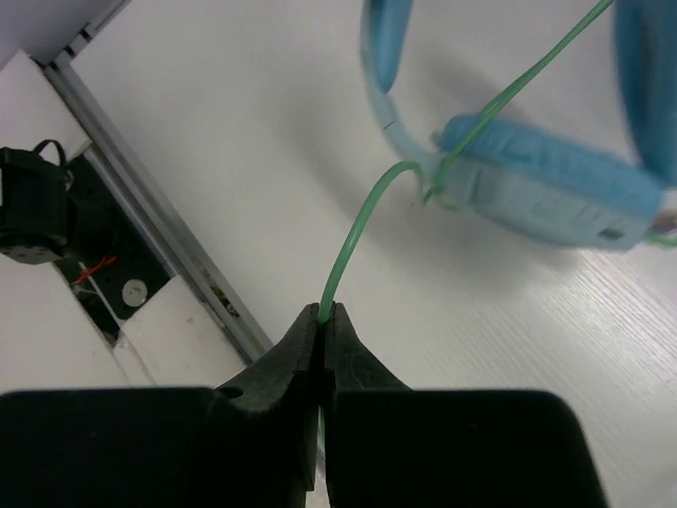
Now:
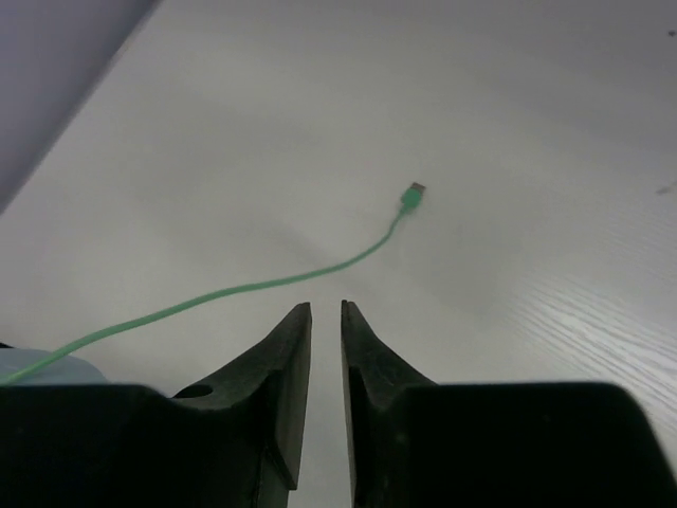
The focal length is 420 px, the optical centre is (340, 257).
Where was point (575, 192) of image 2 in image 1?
out of view
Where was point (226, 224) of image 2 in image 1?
[421, 60]
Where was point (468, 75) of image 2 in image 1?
out of view
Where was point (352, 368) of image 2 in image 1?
on the gripper
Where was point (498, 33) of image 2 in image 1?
out of view
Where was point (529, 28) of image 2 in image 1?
out of view
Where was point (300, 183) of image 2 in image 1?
[514, 33]
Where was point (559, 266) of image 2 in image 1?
out of view
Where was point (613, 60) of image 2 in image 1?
out of view
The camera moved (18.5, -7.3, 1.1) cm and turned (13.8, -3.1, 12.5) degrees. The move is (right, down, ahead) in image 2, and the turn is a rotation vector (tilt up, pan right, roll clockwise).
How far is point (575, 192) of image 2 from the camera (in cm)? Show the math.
Match in image 1: out of view, so can't triangulate
Depth ≈ 32.0 cm
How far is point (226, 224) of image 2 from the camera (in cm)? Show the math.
Match in image 1: (421, 60)
Lens distortion: small
Without the rotation = (421, 60) rotated by (-13.8, 3.1, -12.5) degrees = (406, 157)
Disparity in x = 406 − 226 = 180 px
Pixels from centre = 406 − 340 = 66 px
Depth = (focal length × move right − pixels from centre × move ahead) ÷ disparity = (420 × 18.5 − 66 × 1.1) ÷ 180 = (7770 − 72.6) ÷ 180 = 7697.4 ÷ 180 = 42.8 cm
